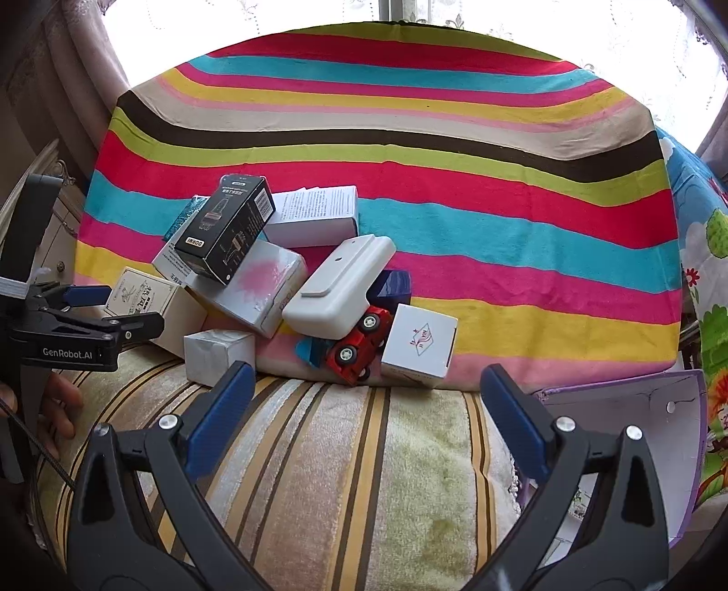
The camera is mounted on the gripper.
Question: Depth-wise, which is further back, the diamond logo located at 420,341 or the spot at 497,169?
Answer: the spot at 497,169

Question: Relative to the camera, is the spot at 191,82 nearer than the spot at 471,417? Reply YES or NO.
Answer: NO

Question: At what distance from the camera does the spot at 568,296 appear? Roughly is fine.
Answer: 216 mm

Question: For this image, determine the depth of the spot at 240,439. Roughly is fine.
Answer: 124 mm

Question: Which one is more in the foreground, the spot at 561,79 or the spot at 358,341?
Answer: the spot at 358,341

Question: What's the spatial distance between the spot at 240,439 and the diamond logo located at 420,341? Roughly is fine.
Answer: 121 mm

